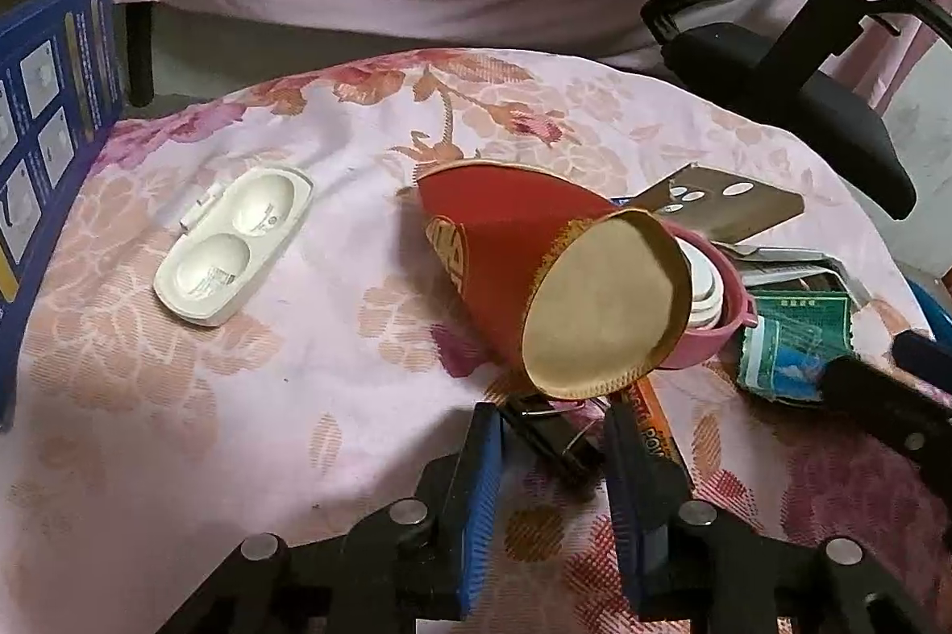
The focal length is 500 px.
Q: What's the distance to the squashed red paper cup at (574, 284) from the camera position (mm)?
A: 116
Q: To grasp the squashed red paper cup at (574, 284), what opening width is needed (mm)?
A: 51
